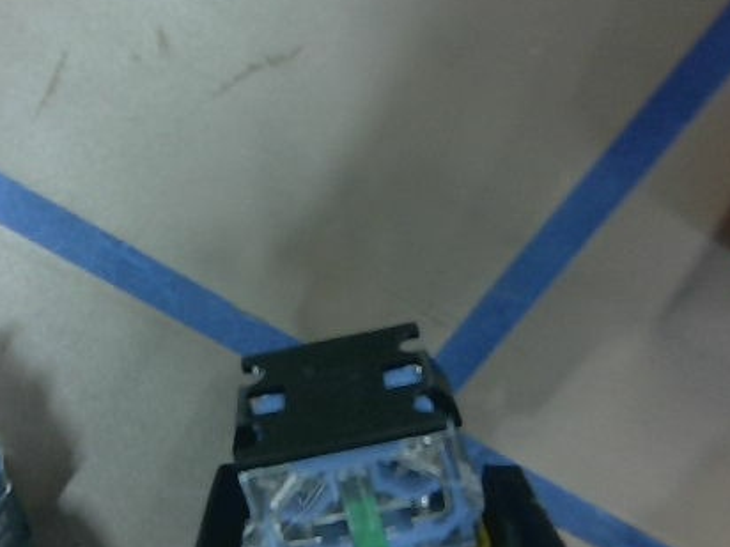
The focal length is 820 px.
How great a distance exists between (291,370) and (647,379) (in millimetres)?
88

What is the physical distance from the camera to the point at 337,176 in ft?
0.528

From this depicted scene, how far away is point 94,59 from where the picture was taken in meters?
0.146

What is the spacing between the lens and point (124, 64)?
0.482ft

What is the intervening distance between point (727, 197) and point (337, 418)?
95mm

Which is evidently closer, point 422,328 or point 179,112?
point 179,112

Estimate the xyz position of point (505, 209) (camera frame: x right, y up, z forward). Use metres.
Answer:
(0.028, 0.013, 0.167)

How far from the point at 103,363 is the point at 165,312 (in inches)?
0.76

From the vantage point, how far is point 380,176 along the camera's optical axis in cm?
16.2

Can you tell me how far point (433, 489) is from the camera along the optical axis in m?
0.127

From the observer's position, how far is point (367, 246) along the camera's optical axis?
16.9 cm

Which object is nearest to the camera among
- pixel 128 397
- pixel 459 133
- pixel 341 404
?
pixel 341 404

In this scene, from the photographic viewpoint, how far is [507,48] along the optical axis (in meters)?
0.152

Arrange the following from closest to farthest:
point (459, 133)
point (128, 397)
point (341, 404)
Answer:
point (341, 404) < point (459, 133) < point (128, 397)

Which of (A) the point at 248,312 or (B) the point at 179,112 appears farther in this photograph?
(A) the point at 248,312

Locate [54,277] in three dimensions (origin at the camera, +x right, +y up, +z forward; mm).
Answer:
(-64, -1, 166)

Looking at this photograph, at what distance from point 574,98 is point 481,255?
3.7 cm

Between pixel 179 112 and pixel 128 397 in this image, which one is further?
pixel 128 397

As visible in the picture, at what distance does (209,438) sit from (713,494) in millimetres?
121

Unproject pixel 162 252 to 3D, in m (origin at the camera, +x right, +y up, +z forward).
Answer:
(-0.041, 0.004, 0.165)

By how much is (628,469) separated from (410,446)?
0.313 ft

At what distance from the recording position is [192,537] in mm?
201

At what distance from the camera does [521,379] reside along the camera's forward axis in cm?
18.7
